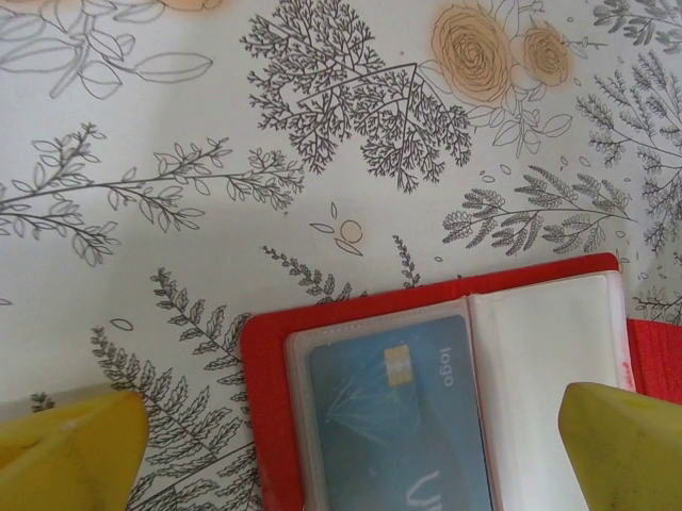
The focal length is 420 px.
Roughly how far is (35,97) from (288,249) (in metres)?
0.072

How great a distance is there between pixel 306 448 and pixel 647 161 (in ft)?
0.676

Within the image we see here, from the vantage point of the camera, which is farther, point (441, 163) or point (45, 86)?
point (441, 163)

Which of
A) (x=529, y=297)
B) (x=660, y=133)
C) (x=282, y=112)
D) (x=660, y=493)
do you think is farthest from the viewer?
(x=660, y=133)

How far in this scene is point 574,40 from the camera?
0.187 metres

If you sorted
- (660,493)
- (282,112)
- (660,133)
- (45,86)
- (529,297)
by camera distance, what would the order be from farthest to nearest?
(660,133) > (529,297) > (282,112) > (45,86) > (660,493)

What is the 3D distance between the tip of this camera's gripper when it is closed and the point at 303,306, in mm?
37

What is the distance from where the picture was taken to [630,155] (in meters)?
0.195

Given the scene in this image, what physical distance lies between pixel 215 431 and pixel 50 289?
53 mm

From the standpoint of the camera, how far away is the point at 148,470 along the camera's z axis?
101mm

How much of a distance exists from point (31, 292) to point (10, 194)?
23 mm

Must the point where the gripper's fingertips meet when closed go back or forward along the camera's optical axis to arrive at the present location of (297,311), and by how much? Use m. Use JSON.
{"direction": "forward", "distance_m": 0.023}

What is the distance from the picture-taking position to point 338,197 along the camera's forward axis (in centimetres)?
13.0

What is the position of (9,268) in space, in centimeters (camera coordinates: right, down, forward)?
(-7.7, 0.3, 9.4)

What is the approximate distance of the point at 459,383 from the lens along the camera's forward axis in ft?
0.422

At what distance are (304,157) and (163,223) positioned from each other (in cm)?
4.5

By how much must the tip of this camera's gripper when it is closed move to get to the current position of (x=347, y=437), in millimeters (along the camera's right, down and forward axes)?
(-1, 15, 19)

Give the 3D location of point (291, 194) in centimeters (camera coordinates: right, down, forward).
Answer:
(-1.6, -1.8, 12.3)

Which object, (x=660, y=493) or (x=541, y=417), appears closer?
(x=660, y=493)

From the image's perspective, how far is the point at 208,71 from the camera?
0.117 meters

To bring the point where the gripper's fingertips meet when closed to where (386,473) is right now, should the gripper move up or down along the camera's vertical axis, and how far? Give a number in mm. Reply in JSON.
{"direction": "down", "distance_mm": 27}

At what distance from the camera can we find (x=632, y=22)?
0.207 m

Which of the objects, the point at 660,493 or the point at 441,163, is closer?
the point at 660,493

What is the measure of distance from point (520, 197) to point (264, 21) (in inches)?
4.38

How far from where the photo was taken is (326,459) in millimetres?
110

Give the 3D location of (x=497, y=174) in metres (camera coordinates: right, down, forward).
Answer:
(0.058, -0.031, 0.158)

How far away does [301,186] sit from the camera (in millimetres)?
125
